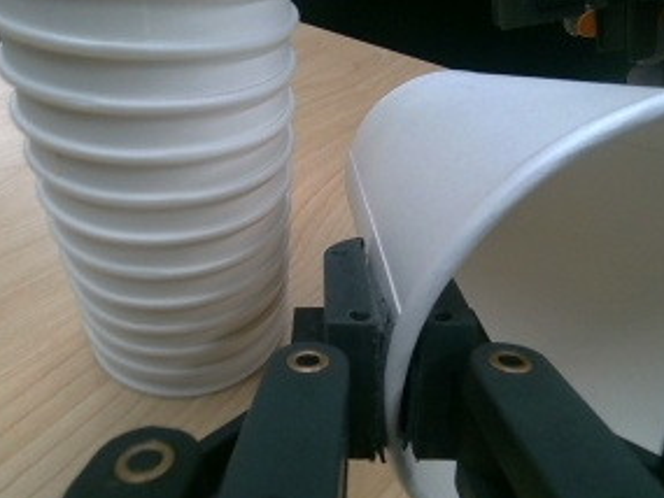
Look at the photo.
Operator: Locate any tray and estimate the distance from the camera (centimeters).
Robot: tray not visible
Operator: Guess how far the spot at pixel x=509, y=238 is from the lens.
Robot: 17.7 centimetres
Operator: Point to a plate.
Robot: not in this picture
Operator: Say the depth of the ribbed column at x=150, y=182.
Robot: 14.1 centimetres
